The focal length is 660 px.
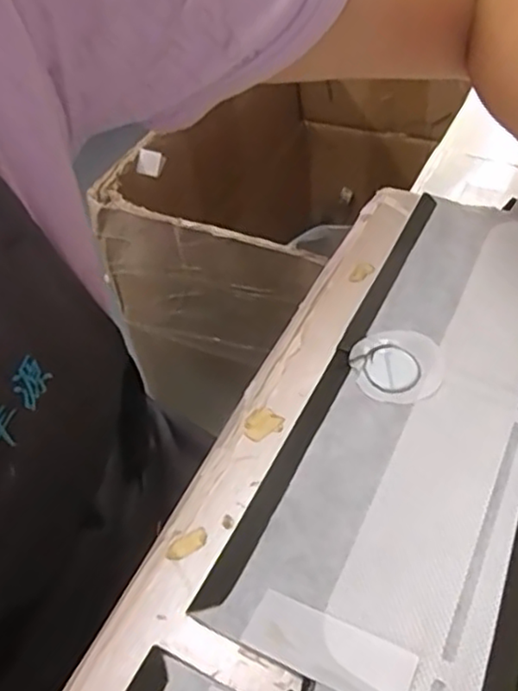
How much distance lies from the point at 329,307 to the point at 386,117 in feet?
1.665

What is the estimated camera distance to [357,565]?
8.33 inches

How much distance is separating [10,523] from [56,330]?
7.7 cm

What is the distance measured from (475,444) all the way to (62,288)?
0.170 metres

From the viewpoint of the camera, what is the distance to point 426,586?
20.6 centimetres

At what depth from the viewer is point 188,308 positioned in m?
0.523

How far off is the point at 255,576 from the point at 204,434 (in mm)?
314

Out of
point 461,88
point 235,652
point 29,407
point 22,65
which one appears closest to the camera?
point 235,652

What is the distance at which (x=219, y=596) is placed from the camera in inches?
8.19

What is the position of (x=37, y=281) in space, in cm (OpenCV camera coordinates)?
(-8.2, -2.4, 25.3)

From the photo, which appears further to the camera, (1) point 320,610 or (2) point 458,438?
(2) point 458,438

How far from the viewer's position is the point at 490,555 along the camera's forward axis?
211 millimetres

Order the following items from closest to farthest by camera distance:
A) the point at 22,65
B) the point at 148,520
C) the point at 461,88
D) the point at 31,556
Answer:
the point at 22,65 → the point at 31,556 → the point at 148,520 → the point at 461,88

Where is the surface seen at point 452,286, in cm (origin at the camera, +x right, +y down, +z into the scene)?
(8.7, -2.6, 28.9)

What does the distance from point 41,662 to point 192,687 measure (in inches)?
7.11

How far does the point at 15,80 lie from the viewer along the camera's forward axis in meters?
0.223

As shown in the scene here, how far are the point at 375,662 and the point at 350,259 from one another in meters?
0.177

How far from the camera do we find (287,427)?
249 mm

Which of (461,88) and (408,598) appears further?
(461,88)

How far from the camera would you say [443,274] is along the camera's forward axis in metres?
0.294

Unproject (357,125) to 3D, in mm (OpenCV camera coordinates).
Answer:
(113, -249, 744)

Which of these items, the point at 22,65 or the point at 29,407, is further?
the point at 29,407

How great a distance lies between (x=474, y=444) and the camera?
0.238m
